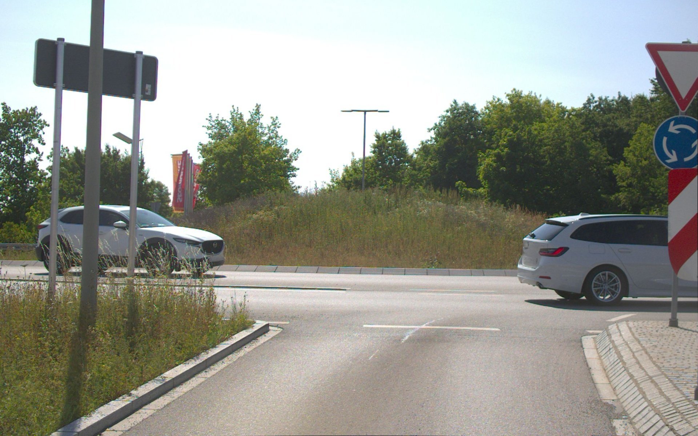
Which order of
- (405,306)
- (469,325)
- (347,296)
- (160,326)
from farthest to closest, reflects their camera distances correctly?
(347,296)
(405,306)
(469,325)
(160,326)

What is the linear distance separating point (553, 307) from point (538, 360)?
707 centimetres

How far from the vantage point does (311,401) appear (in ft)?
30.6

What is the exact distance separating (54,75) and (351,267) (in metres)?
16.6

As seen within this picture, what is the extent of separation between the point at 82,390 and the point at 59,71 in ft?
17.7

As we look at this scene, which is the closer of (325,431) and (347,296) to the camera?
(325,431)

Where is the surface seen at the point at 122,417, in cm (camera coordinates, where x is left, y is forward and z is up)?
(148, 825, -134)

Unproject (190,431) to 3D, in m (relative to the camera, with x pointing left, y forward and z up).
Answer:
(1.02, 8.10, -1.41)

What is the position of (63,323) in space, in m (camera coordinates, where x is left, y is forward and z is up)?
(2.50, 11.01, -0.97)

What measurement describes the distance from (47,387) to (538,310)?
11.2 m

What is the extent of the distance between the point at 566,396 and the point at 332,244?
26430 millimetres

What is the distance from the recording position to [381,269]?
29.1 metres

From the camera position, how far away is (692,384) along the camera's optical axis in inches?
354

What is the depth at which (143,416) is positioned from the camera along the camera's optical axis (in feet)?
28.0

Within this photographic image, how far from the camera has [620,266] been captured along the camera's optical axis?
19.3 m

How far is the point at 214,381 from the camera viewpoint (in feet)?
33.8

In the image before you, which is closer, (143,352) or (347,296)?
(143,352)

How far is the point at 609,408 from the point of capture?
9263 millimetres

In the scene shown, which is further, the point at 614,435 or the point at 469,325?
the point at 469,325

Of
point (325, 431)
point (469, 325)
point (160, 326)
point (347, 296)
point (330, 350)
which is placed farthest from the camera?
point (347, 296)

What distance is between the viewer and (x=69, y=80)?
1318 cm

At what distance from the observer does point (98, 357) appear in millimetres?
9113

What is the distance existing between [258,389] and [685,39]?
6.59 m
